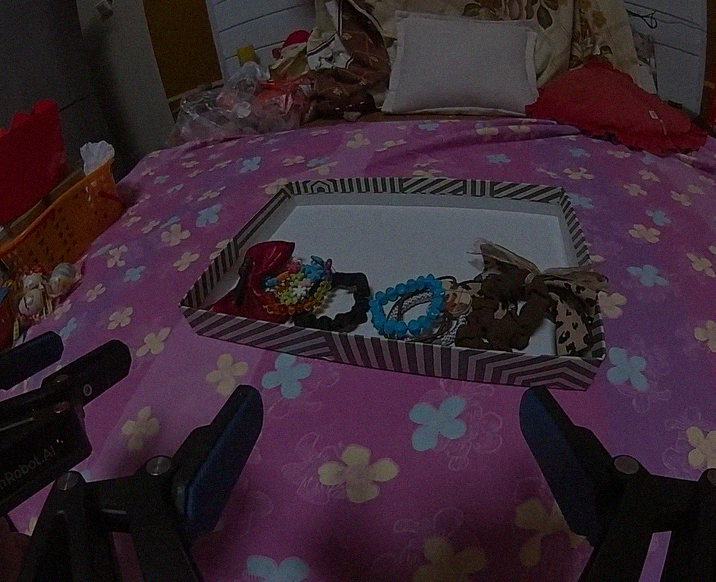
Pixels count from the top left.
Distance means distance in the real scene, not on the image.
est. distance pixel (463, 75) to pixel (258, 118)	0.566 metres
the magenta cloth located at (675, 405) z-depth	0.168 metres
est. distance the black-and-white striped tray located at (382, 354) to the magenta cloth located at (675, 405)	0.217 metres
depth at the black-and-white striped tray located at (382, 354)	0.232 metres
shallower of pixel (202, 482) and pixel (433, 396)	Pixel (202, 482)
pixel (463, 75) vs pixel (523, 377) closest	Pixel (523, 377)
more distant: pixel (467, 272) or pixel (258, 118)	Pixel (258, 118)
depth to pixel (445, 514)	0.166 metres
